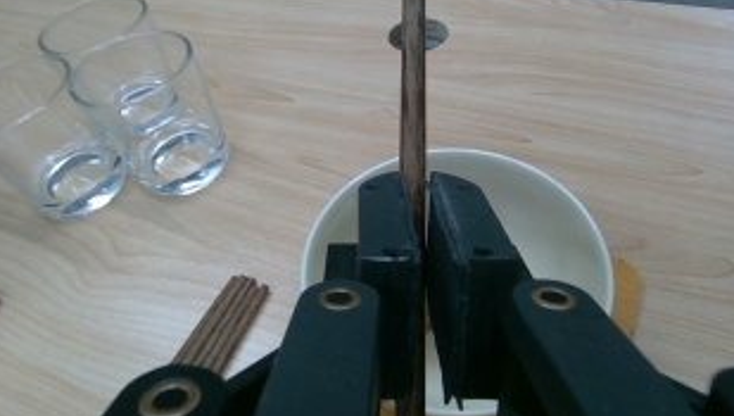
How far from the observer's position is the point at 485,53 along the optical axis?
1.290ft

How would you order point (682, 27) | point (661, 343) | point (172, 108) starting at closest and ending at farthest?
point (661, 343) → point (172, 108) → point (682, 27)

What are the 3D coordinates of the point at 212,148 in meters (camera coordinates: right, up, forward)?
(-0.101, 0.039, 0.335)

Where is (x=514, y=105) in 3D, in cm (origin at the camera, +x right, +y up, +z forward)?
(10.2, 7.1, 35.3)

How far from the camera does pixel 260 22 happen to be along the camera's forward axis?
467 millimetres

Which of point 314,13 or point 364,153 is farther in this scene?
point 314,13

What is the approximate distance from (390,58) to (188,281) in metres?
0.23

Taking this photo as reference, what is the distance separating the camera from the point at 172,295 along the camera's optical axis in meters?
0.30

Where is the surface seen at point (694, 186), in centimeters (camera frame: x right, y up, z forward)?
(18.7, 1.2, 29.2)

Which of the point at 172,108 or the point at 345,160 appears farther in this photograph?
the point at 345,160

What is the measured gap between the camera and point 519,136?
335 millimetres

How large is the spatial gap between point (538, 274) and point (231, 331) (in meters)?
0.16

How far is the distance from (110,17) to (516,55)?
0.983 feet

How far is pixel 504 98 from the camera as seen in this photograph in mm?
359

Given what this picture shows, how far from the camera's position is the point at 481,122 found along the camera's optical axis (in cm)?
34.8

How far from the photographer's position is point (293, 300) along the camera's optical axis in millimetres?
283

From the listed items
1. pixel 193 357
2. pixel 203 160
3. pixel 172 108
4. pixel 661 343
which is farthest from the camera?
pixel 203 160

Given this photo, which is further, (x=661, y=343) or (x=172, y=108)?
(x=172, y=108)

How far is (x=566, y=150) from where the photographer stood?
1.055ft

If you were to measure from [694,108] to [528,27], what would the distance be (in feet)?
0.46

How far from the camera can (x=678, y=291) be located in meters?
0.26

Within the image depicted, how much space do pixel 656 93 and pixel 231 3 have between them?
38.4 cm

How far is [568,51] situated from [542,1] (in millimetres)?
72
